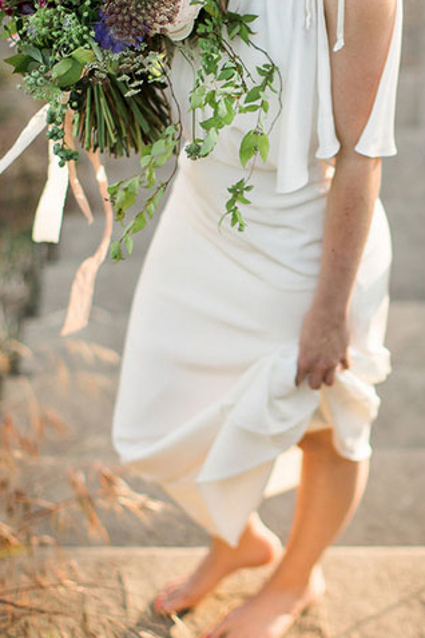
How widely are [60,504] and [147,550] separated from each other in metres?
0.39

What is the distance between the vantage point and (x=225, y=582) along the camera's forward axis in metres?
2.47

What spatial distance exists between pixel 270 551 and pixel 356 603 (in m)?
0.21

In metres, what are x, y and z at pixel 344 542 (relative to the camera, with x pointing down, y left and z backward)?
(0.54, -0.32, -2.79)

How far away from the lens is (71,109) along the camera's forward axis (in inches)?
68.1

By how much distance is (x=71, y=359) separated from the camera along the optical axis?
3.37m

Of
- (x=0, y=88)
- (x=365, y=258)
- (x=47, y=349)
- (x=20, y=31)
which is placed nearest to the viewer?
(x=20, y=31)

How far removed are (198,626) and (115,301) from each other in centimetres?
168

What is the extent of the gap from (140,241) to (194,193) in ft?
7.43

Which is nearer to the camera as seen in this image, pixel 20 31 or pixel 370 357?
pixel 20 31

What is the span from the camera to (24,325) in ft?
11.7

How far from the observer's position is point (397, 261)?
3976mm

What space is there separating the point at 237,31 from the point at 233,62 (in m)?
0.06

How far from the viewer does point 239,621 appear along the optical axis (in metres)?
2.28

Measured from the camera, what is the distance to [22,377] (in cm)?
324

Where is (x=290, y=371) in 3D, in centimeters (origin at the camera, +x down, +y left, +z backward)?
(9, -13, -198)

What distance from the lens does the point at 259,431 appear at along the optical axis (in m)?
2.00

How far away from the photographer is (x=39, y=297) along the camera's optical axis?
12.4 ft

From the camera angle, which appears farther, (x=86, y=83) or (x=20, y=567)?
(x=20, y=567)

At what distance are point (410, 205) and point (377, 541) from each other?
1.83 meters

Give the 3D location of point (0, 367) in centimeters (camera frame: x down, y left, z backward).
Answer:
(12, 54, -301)

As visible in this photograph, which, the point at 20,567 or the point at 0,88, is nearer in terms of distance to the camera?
the point at 20,567

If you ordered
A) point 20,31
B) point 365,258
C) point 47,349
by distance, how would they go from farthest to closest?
point 47,349 > point 365,258 > point 20,31
